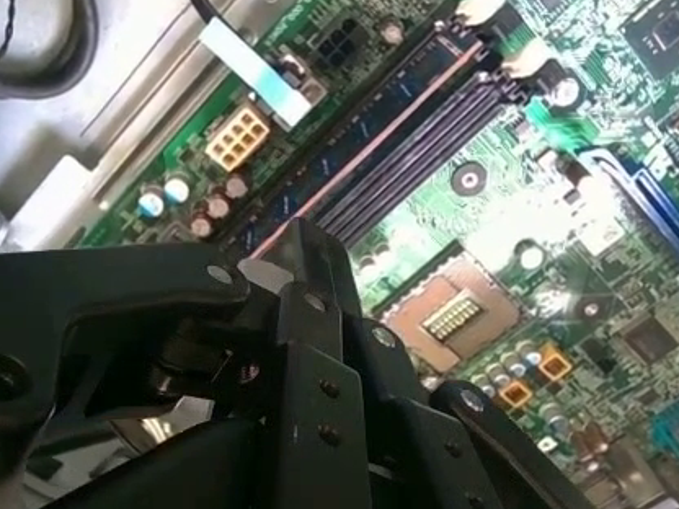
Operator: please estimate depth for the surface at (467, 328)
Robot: Around 24.5 centimeters.
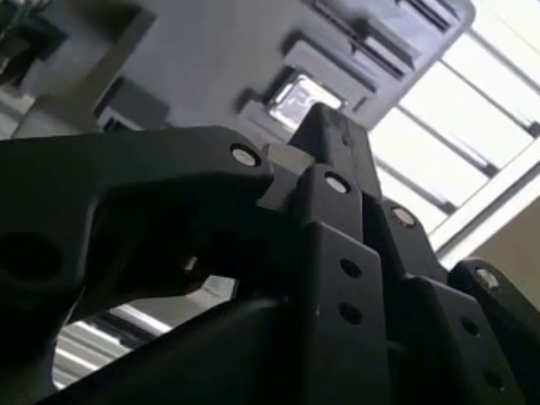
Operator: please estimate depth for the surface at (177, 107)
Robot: Around 38.2 centimeters.
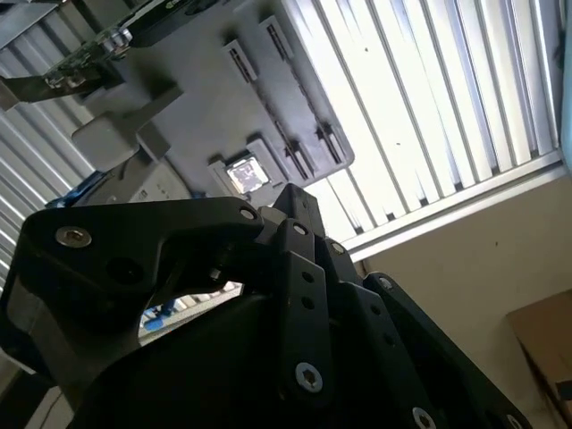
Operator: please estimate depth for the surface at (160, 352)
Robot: Around 6.3 centimeters.
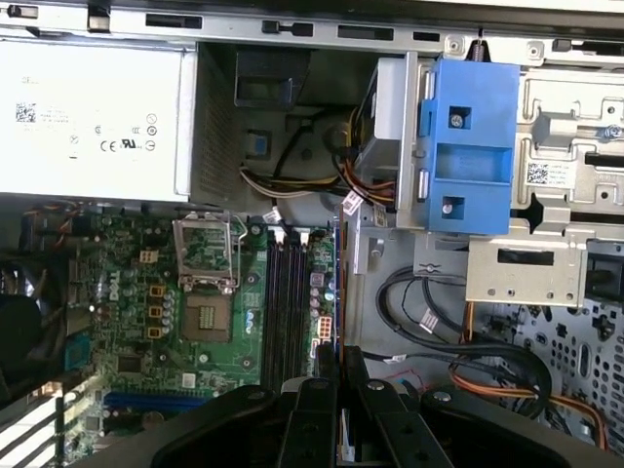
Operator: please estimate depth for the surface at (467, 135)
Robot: Around 18.2 centimeters.
